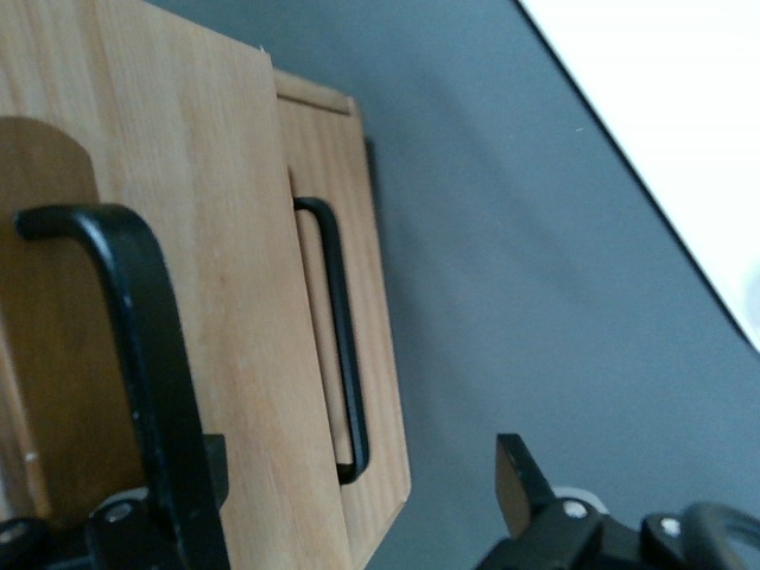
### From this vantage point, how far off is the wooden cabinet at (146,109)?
I'd estimate 14.9 cm.

